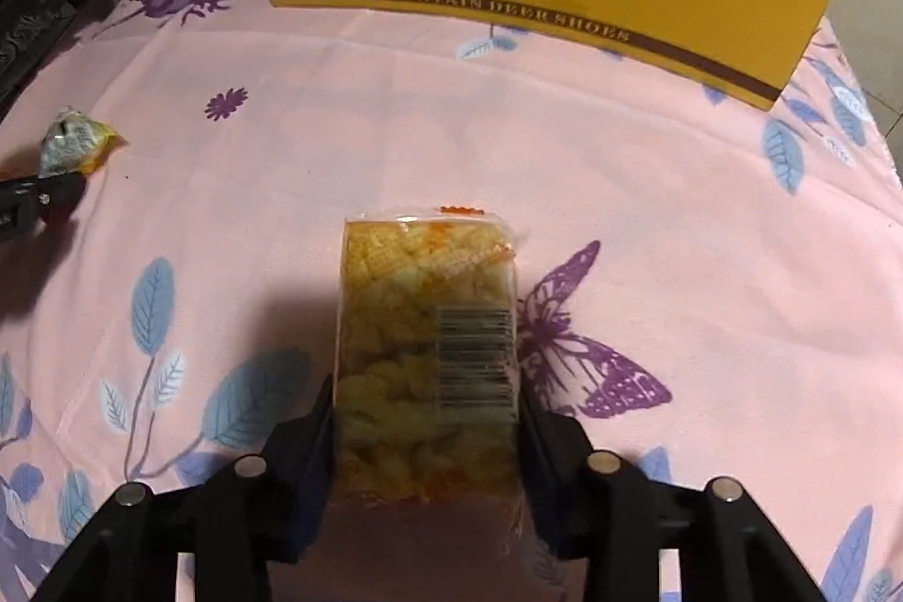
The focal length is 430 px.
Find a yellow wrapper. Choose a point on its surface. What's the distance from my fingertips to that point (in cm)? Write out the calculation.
Where the fingertips would meet: pixel (433, 394), depth ≈ 12.9 cm
Yellow wrapper: pixel (427, 372), depth ≈ 10.0 cm
Forward = object depth − fingertip depth = 10.0 − 12.9 = -2.9 cm
Right of the fingertips ≈ -0.2 cm
Down from the fingertips ≈ -1.4 cm
Straight-line distance = √(forward² + right² + down²) = √((-2.9)² + (-0.2)² + (-1.4)²) = 3.2 cm
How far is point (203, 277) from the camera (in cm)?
15.1
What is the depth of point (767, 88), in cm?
15.6
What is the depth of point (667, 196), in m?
0.149
